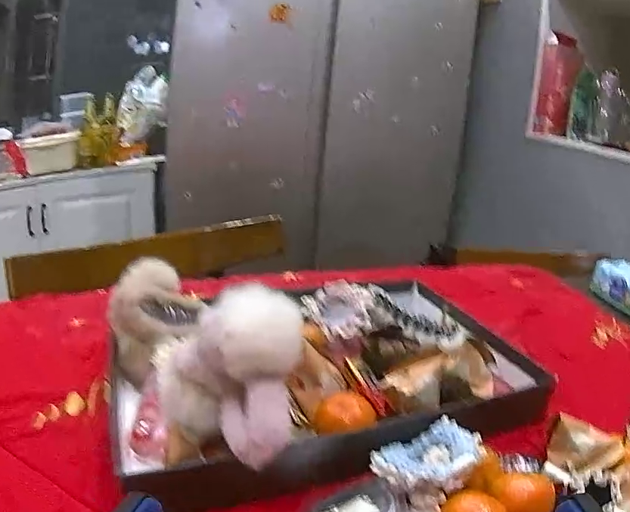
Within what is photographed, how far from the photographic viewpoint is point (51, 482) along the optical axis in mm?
229

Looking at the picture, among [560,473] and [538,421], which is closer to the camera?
[560,473]

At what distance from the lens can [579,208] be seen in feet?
3.412

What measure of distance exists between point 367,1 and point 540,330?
1.094 metres

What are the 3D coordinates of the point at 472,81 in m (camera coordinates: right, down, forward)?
(0.502, -0.610, 1.423)

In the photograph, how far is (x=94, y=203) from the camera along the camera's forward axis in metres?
1.507

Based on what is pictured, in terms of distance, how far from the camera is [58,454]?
0.832 ft

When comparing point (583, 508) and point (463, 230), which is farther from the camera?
point (463, 230)

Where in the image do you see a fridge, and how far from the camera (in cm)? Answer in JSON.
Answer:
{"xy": [327, 68], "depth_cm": 122.8}

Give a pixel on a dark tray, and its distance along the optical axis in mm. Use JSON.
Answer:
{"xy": [358, 445], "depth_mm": 247}

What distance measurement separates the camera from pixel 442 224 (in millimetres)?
1487

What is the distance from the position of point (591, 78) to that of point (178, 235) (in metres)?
1.119

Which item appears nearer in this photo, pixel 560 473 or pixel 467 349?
pixel 560 473

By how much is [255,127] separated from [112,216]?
666 millimetres

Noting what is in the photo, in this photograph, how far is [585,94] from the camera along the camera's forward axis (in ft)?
3.458

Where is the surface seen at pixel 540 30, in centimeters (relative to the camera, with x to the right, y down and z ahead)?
(61.4, -69.4, 112.2)

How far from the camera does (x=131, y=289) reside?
12.31 inches

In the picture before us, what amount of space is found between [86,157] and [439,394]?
1620 mm

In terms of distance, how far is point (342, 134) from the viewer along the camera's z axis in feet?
4.267

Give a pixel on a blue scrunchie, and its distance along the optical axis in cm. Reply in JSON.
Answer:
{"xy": [432, 458], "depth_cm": 22.5}
